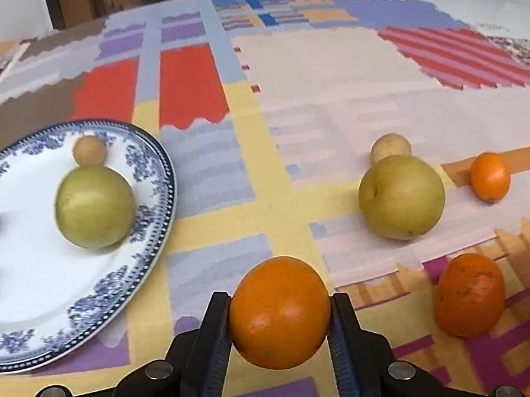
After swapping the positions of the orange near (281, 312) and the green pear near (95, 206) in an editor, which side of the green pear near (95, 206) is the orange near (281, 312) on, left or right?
left
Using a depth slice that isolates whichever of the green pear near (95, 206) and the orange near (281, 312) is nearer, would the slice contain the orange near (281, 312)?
yes
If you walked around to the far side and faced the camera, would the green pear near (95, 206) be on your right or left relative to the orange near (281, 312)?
right
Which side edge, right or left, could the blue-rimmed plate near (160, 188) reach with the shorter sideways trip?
left
